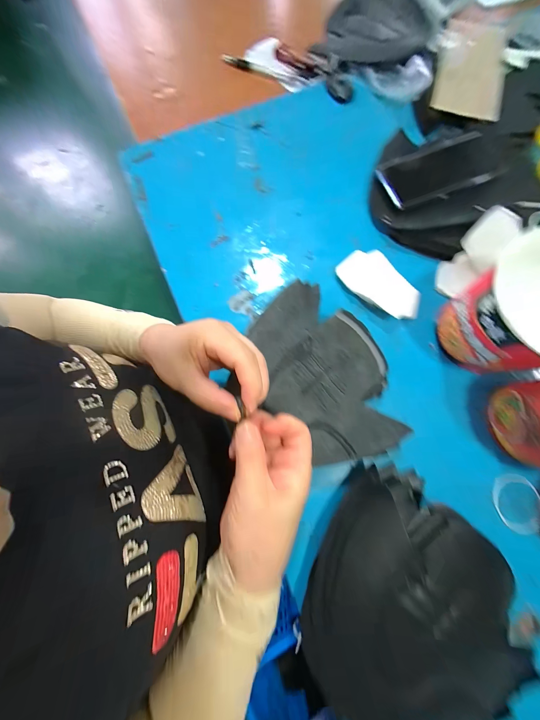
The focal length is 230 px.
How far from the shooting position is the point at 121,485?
163mm

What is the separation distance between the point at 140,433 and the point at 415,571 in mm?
284

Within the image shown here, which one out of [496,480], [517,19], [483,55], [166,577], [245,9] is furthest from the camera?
[245,9]

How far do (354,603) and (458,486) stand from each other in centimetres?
17.9

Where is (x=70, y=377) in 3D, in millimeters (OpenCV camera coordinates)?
(-155, 14, 177)

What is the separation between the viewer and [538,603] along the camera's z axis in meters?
0.243

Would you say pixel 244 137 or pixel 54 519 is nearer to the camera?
pixel 54 519

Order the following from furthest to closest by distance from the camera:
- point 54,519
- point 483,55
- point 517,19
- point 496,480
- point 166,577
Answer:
point 517,19
point 483,55
point 496,480
point 166,577
point 54,519

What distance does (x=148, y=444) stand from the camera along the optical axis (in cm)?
19.0

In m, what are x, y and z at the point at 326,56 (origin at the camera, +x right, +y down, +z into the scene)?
(0.091, -0.487, 0.365)

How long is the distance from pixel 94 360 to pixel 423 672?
40.8cm

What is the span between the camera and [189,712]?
0.590 feet

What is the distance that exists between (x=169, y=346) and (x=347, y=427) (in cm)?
19.4

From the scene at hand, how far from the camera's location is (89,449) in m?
0.161

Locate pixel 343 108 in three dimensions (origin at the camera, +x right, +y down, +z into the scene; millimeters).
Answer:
(117, -398, 361)

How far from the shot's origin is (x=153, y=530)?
6.30 inches

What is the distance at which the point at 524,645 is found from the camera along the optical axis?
22.6 centimetres

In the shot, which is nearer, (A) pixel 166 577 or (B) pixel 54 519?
(B) pixel 54 519

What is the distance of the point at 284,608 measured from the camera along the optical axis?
25.79 inches

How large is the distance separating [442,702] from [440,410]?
268 millimetres

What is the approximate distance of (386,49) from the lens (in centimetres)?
35.0

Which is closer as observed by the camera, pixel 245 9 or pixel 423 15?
pixel 423 15

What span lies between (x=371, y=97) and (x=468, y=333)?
0.407 meters
